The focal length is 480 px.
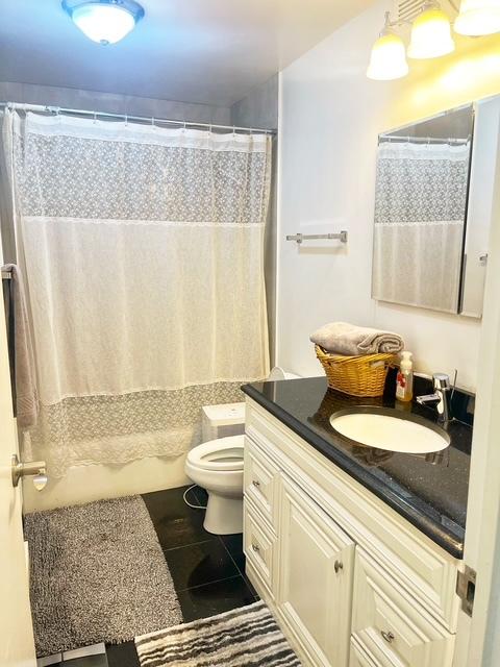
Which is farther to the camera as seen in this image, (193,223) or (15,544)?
(193,223)

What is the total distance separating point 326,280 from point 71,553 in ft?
5.76

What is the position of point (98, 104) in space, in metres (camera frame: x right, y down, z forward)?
(-0.93, -1.40, 2.94)

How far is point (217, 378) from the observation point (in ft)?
9.28

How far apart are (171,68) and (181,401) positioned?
1791 mm

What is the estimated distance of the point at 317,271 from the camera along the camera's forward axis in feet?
7.87

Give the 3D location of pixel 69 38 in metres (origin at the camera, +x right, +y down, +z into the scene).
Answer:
(-0.80, -1.31, 2.13)

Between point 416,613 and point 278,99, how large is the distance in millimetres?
2457

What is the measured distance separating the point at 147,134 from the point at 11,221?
81 centimetres

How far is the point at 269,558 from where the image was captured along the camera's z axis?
71.0 inches

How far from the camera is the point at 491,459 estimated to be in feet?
1.89

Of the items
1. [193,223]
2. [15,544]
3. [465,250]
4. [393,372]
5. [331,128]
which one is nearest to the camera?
[15,544]

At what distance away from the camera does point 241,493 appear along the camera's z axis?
229 centimetres

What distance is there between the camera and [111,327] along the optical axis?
100 inches

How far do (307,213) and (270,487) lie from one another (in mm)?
1387

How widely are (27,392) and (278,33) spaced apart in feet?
5.93

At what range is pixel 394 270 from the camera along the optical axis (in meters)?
1.86

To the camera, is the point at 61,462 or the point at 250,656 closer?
the point at 250,656

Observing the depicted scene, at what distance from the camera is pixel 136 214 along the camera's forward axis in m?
2.50

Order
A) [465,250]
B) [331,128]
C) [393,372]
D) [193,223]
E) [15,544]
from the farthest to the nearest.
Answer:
1. [193,223]
2. [331,128]
3. [393,372]
4. [465,250]
5. [15,544]

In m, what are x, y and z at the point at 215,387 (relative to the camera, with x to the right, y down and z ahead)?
(-0.21, 0.32, 2.84)

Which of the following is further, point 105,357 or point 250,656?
point 105,357

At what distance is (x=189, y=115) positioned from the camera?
316 centimetres
